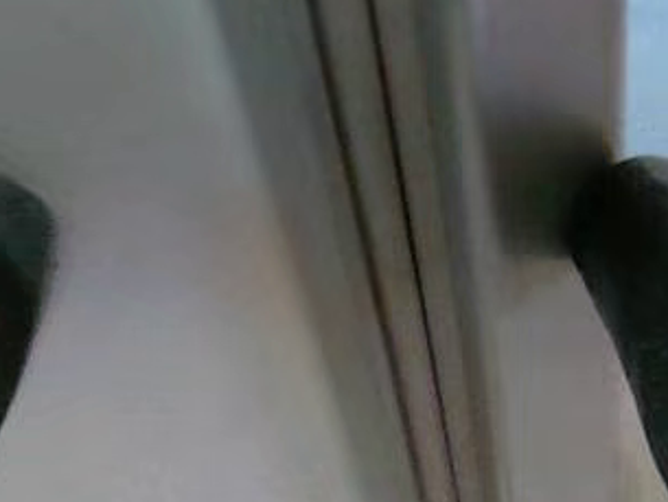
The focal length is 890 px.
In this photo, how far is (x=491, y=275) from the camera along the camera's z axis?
9.8 cm

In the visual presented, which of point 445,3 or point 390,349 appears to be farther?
point 390,349

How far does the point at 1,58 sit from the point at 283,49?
0.03 metres

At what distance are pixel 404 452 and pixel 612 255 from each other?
0.04 metres

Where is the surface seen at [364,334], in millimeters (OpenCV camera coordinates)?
(3, 9, 102)

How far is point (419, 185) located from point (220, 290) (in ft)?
0.08

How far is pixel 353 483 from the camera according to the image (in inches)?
4.61

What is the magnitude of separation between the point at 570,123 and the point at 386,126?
0.02 metres

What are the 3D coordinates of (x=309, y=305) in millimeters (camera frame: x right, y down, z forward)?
(-3, 6, 96)

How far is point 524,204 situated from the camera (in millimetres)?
96

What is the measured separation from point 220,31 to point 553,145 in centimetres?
3.9

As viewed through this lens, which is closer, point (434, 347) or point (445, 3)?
point (445, 3)

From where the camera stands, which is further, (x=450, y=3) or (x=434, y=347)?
(x=434, y=347)

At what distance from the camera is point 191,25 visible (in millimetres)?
76

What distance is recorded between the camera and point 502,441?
0.389 ft

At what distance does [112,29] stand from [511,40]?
37 mm

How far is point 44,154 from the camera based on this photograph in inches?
3.60

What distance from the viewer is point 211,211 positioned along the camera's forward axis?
0.09 meters

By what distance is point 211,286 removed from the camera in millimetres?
98

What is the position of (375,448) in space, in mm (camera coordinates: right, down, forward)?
(5, 24, 114)

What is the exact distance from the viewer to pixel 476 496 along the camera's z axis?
0.13 m
